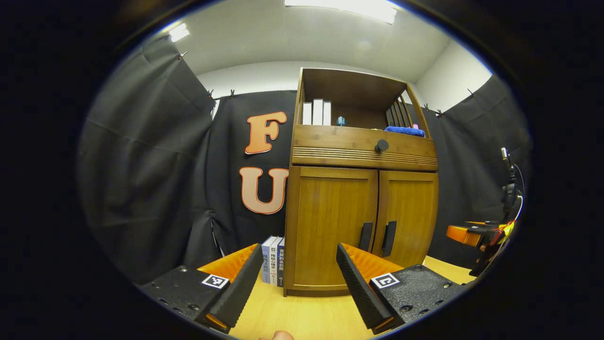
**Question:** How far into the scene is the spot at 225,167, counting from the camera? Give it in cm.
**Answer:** 92.1 centimetres

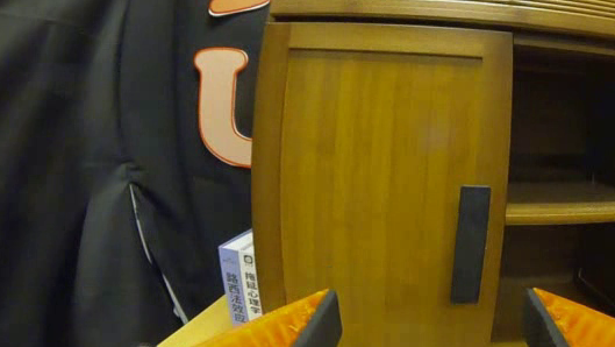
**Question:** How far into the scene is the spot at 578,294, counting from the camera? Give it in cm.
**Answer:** 59.4 centimetres

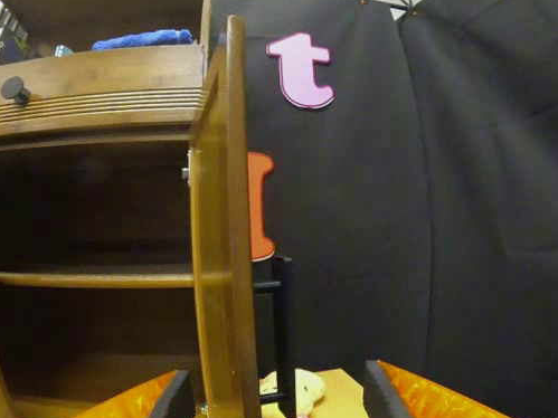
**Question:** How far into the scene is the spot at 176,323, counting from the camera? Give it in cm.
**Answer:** 79.6 centimetres

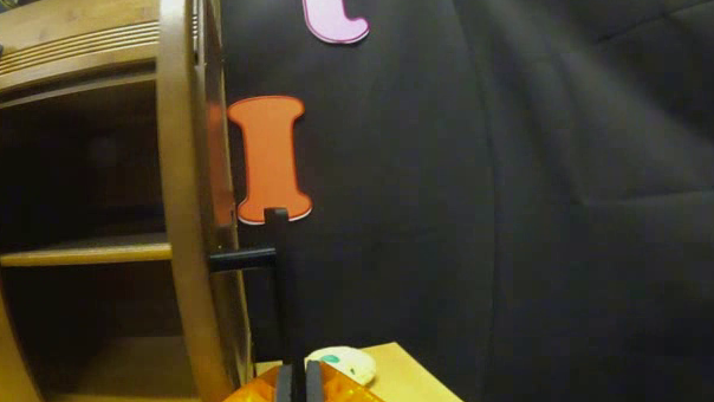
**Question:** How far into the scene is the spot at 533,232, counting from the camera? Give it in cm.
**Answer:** 83.8 centimetres

